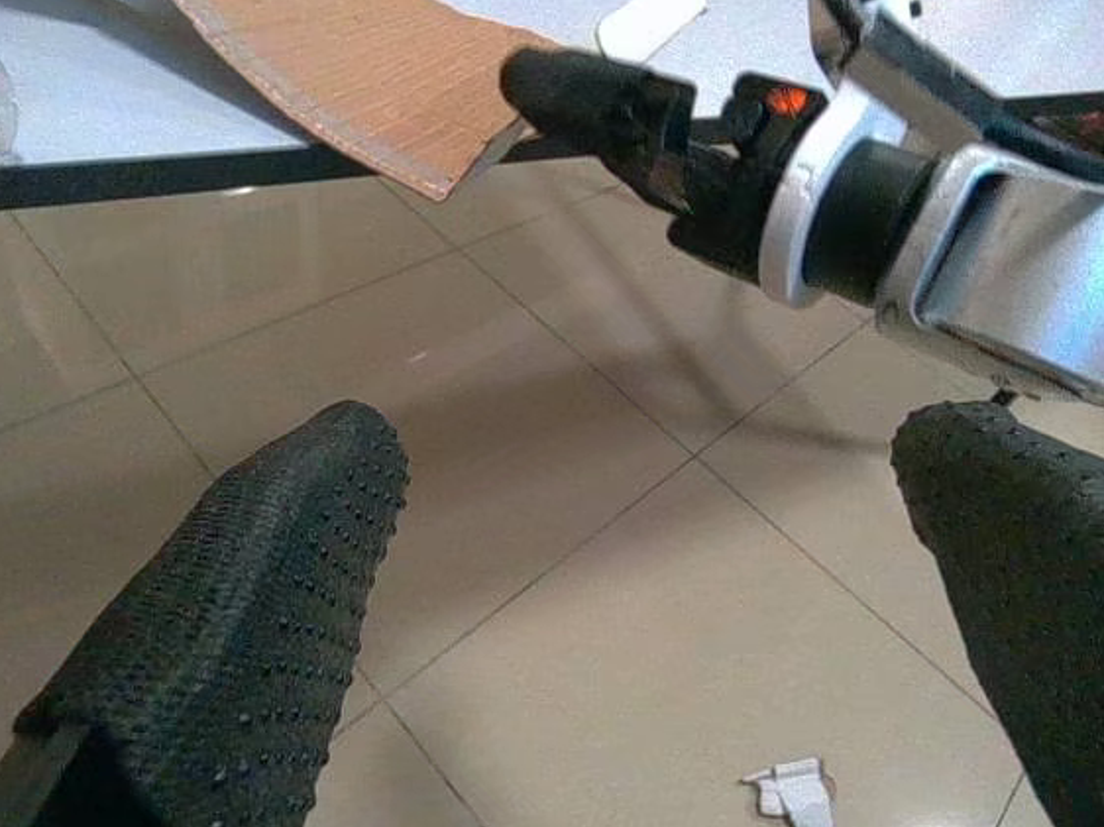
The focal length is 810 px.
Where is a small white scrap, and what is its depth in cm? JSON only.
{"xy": [788, 794], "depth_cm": 78.0}
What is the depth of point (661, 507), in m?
0.960
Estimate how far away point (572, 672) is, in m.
0.826
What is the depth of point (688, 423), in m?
1.051
